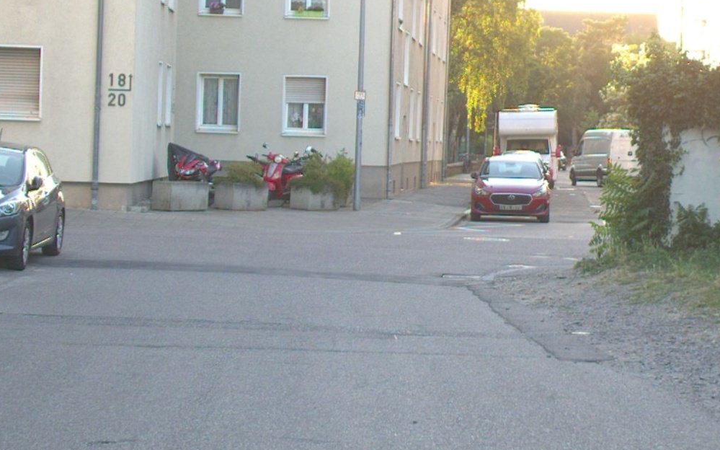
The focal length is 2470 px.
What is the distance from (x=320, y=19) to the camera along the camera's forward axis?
215 feet

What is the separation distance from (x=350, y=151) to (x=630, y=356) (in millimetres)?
46577

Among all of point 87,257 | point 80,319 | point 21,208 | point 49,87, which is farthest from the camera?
point 49,87

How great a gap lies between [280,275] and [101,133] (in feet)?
64.0

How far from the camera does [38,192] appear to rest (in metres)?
29.6

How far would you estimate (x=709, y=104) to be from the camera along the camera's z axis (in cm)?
3089

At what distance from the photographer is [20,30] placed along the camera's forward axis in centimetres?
4904

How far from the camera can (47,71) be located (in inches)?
1944

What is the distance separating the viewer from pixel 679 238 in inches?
1227

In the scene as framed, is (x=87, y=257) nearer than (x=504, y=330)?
No

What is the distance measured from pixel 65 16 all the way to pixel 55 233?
19.4 m

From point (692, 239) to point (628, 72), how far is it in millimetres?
2423

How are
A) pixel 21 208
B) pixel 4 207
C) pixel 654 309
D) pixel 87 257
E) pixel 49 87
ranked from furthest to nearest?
pixel 49 87 → pixel 87 257 → pixel 21 208 → pixel 4 207 → pixel 654 309

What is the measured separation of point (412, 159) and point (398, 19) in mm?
3766

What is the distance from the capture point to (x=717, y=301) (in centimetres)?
2369

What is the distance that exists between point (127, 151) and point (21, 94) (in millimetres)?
2430

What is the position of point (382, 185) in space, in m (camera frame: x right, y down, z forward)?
(0.50, -0.87, 55.08)

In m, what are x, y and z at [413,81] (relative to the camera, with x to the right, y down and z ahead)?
(1.43, -3.82, 65.97)

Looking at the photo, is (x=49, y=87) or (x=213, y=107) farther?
(x=213, y=107)

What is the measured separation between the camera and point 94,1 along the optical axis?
4898cm

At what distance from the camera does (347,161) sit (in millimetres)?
54514

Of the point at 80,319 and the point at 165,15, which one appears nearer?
the point at 80,319

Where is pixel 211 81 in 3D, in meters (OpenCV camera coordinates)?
(-3.95, -3.81, 65.75)
